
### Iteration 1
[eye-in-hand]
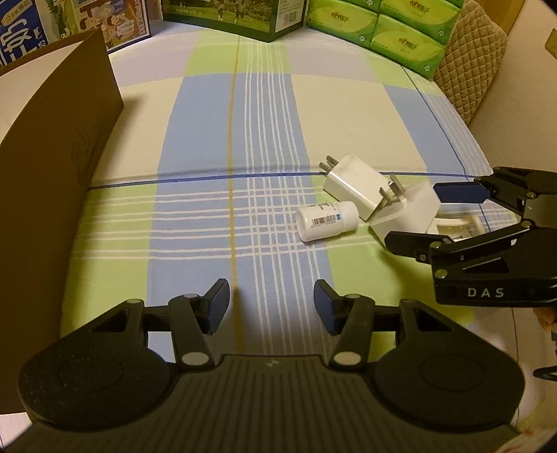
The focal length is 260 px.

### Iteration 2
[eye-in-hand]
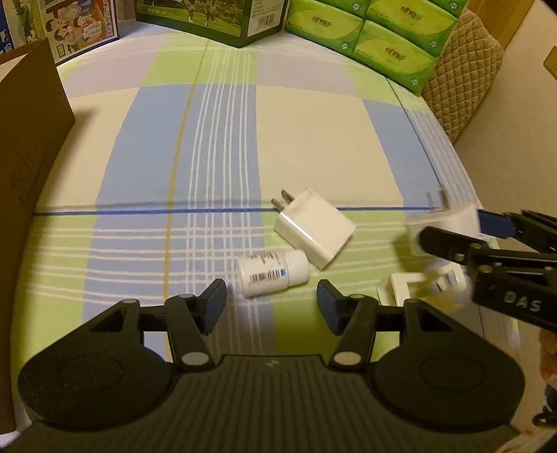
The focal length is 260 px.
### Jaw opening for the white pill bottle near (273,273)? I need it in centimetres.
About 2.8 centimetres.

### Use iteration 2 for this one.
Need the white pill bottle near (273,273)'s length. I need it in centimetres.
About 4.8 centimetres.

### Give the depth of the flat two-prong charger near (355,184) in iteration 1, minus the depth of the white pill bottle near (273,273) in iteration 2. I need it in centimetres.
4.7 centimetres.

